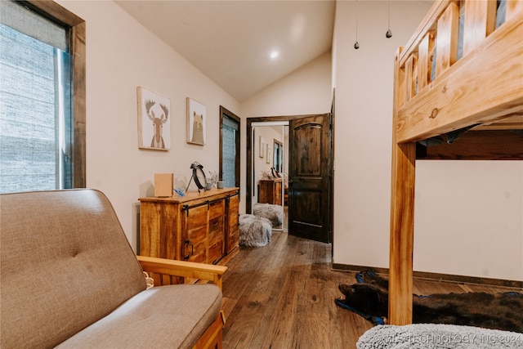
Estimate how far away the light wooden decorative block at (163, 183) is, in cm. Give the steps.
Endpoints: (163, 173), (163, 197)
Physical size ≈ 20.5 cm
Apparent size = 197 - 173 = 24 px
Focal length ≈ 240 px
Depth = focal length * physical size / apparent size = 240 * 20.5 / 24 = 205.0 cm
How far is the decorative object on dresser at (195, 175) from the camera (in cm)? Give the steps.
Endpoints: (192, 162), (186, 191)
Physical size ≈ 33.5 cm
Apparent size = sqrt((192 - 186)^2 + (191 - 162)^2) = 30 px
Depth = focal length * physical size / apparent size = 240 * 33.5 / 30 = 268.0 cm
